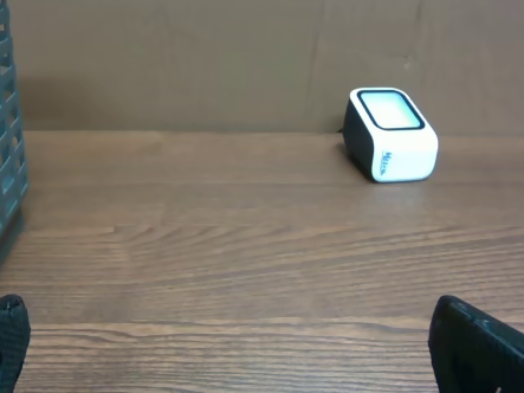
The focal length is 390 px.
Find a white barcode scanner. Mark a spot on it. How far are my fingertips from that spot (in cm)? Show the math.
Where the fingertips would meet: pixel (219, 316), depth ≈ 9.5 cm
White barcode scanner: pixel (388, 133), depth ≈ 47.1 cm
Forward = object depth − fingertip depth = 47.1 − 9.5 = 37.6 cm
Right of the fingertips ≈ 20.4 cm
Down from the fingertips ≈ -9.2 cm
Straight-line distance = √(forward² + right² + down²) = √(37.6² + 20.4² + (-9.2)²) = 43.8 cm
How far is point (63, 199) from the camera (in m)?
0.438
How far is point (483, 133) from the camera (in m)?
0.648
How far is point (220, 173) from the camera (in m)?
0.503
